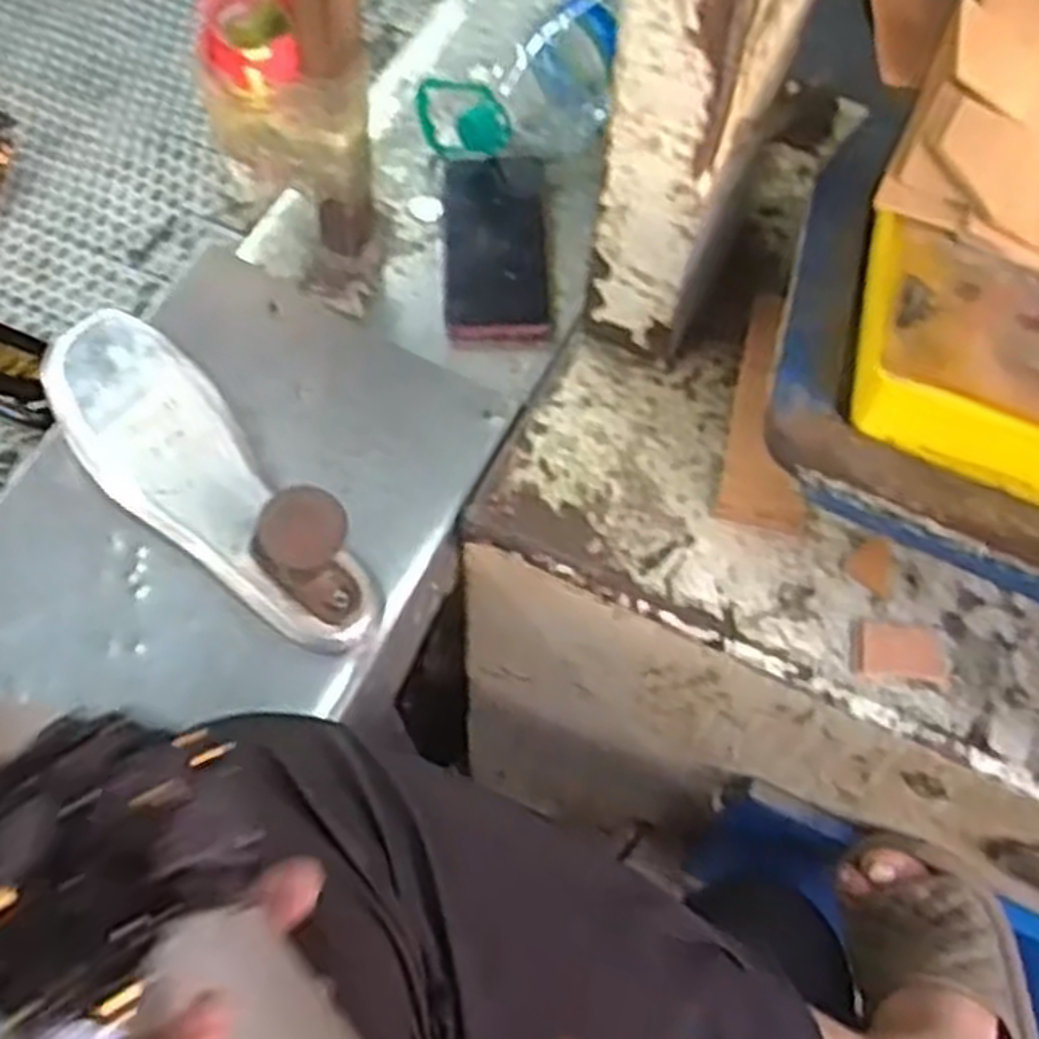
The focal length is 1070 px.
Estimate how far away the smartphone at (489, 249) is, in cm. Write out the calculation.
Edges: (495, 157), (498, 342)
True size across the line of sight ≈ 13.5 cm
Size in pixels = √((498 - 495)² + (342 - 157)²) = 185 px
Distance = focal length · true size / size in pixels = 1070 · 13.5 / 185 = 78.1 cm
